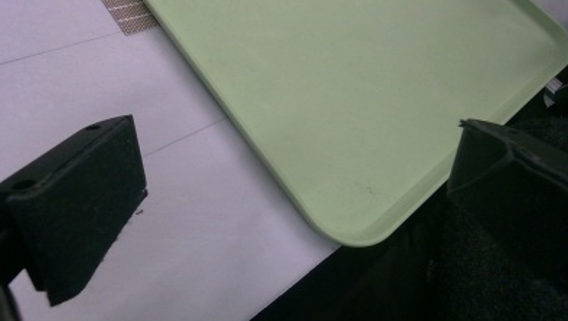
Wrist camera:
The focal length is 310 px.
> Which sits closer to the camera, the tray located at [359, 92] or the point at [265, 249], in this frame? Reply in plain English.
Pretty sure it's the point at [265, 249].
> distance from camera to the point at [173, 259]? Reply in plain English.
Depth: 0.157 metres.
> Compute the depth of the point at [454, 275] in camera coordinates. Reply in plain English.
About 0.240 metres.
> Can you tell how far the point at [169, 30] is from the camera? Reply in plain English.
0.208 metres from the camera.
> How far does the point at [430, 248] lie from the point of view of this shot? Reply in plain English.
It's roughly 0.263 metres from the lens.
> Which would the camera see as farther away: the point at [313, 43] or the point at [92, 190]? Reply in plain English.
The point at [313, 43] is further.
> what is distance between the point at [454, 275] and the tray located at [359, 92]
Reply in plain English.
My estimate is 0.157 metres.
